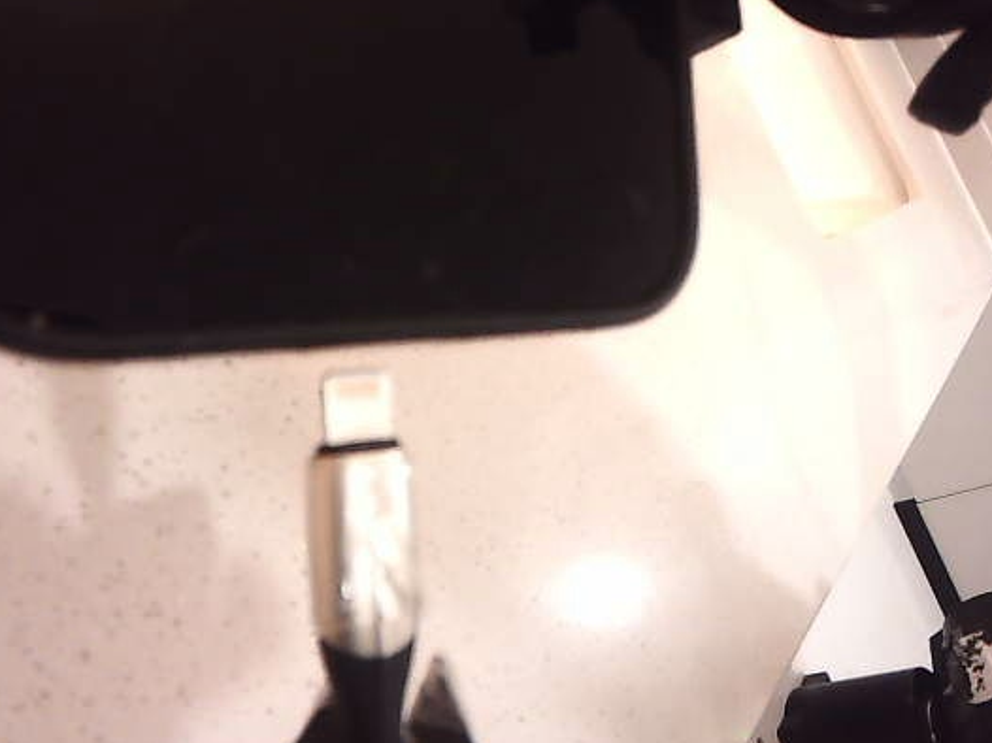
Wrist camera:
Robot, how far forward along the approach axis is the flat black phone at column 291, row 129 from your fingertips?
1.1 centimetres
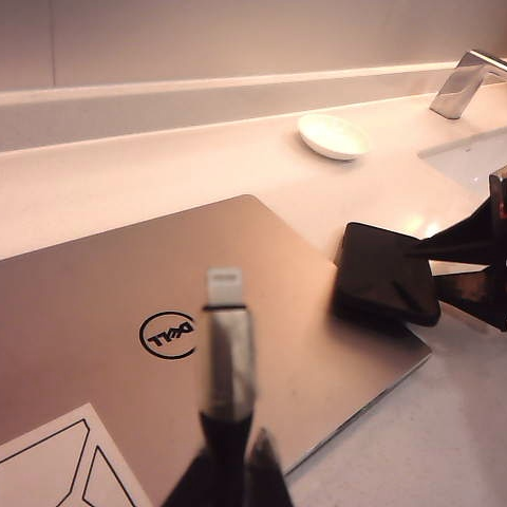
Robot, how far forward along the approach axis is the wide silver laptop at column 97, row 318 from your fingertips?
(A) 18.8 centimetres (B) 32.9 centimetres
A
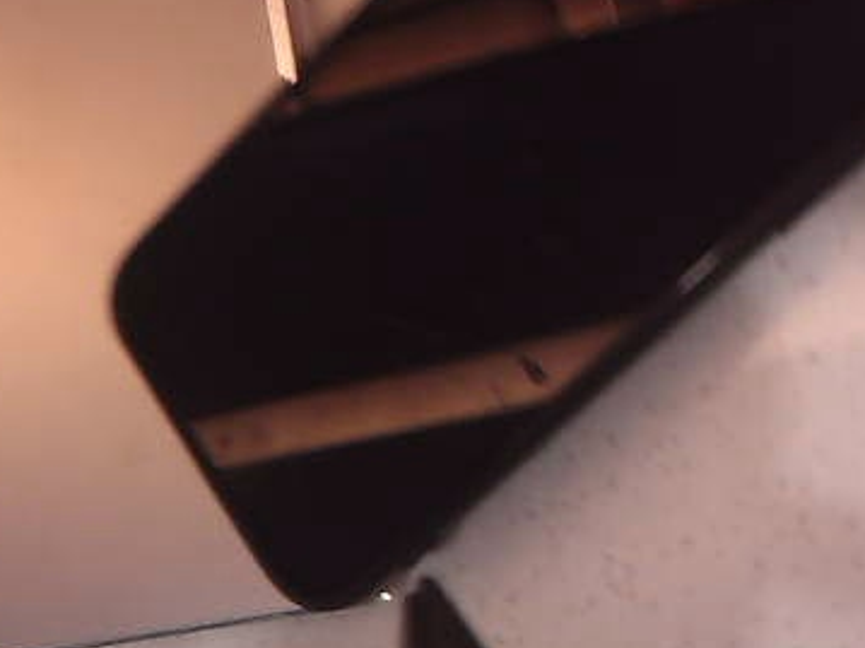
Robot, how far forward along the approach axis is the phone at column 586, row 102 from your fingertips?
(A) 17.0 centimetres (B) 10.1 centimetres
B
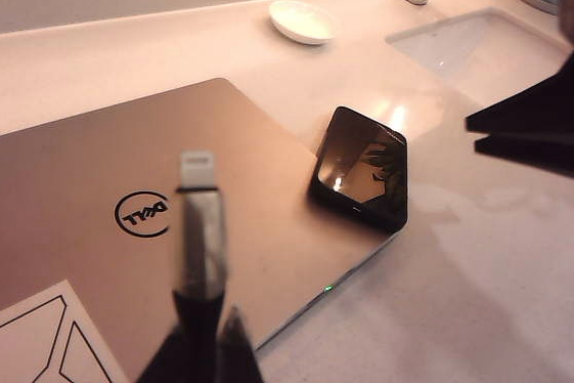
Robot, how far forward along the approach axis is the laptop from your fingertips?
(A) 86.6 centimetres (B) 18.6 centimetres (C) 40.1 centimetres (D) 8.6 centimetres
B
